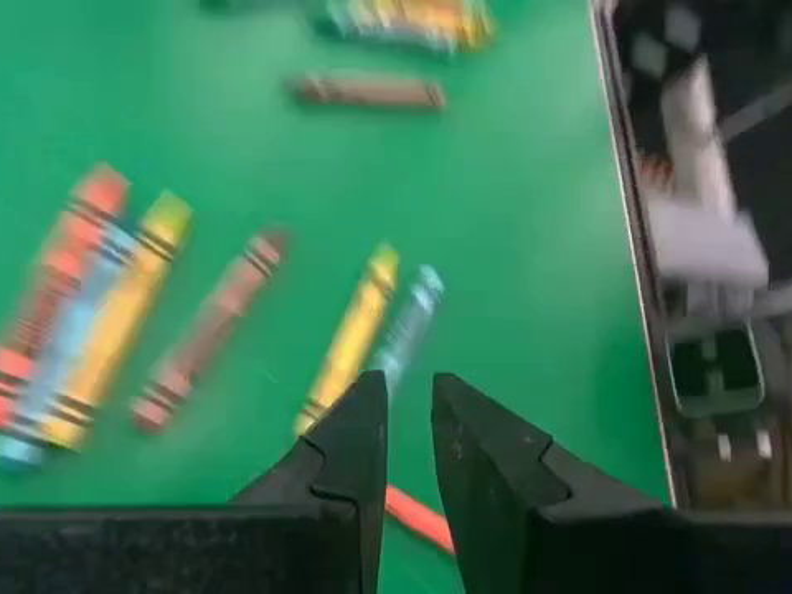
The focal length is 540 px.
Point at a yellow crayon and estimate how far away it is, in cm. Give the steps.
Position in the image: (165, 223)
Endpoints: (56, 445), (179, 198)
Apparent size = sqrt((179 - 56)^2 + (445 - 198)^2) = 276 px
Actual size ≈ 9.4 cm
Depth = focal length * actual size / apparent size = 540 * 9.4 / 276 = 18.4 cm
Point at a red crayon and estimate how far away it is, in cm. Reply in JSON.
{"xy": [0, 380], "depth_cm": 14.9}
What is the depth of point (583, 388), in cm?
26.4
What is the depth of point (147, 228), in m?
0.18
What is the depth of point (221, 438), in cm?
17.7
